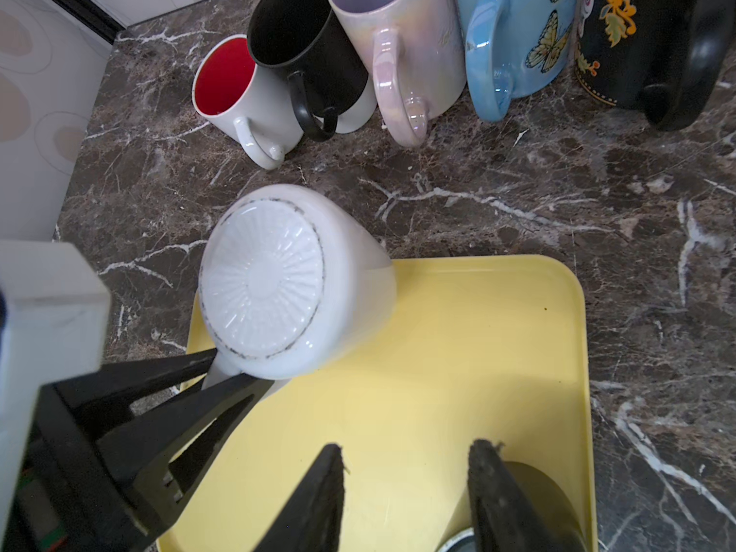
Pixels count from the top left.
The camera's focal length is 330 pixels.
[request] How far is the white mug seen at (x=298, y=291) from the end effector fingertips?
[reply] 8.6 cm.
[request] For the fingers to point straight at the black mug seen at (x=324, y=84), how much horizontal and vertical travel is needed?
[reply] 6.7 cm left; 9.7 cm up.
[request] Relative to the hand, does the yellow tray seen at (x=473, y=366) fall on the left or right?
[reply] Right.
[request] What is the remaining forward travel for the fingers to reach the black mug seen at (x=324, y=84)?
[reply] 25.9 cm.
[request] Suppose you drive the end effector forward by 30 cm. Would you still come up short of the yellow tray?
[reply] No.
